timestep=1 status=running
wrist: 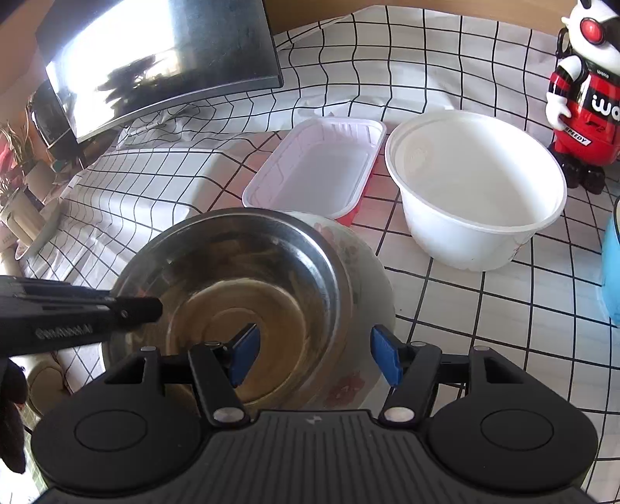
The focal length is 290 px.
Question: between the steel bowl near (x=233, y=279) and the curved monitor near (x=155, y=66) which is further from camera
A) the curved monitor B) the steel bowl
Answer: A) the curved monitor

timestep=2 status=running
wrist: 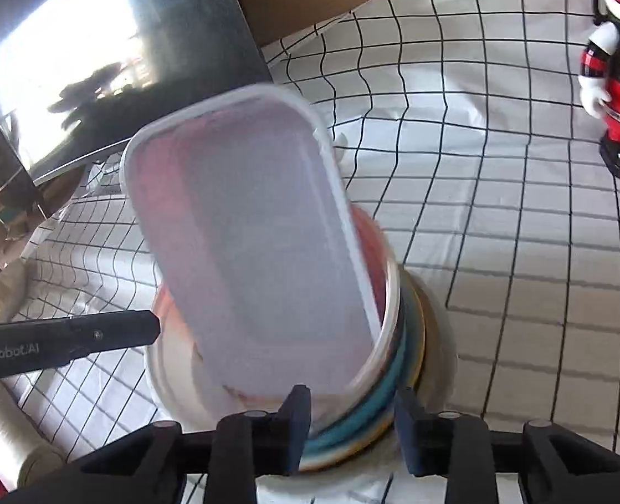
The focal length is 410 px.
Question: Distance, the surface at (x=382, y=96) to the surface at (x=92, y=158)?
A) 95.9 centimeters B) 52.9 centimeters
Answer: B) 52.9 centimeters

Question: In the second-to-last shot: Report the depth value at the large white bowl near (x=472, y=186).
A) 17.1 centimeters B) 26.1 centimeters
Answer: B) 26.1 centimeters

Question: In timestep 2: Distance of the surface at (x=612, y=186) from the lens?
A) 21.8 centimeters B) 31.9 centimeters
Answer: B) 31.9 centimeters

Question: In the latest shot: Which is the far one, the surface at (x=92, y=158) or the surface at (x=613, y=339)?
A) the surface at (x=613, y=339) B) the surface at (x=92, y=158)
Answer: B) the surface at (x=92, y=158)

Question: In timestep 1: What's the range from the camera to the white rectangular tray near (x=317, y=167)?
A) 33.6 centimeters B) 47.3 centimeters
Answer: A) 33.6 centimeters

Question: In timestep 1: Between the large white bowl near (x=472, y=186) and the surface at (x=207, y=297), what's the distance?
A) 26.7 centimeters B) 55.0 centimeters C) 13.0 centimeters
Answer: A) 26.7 centimeters

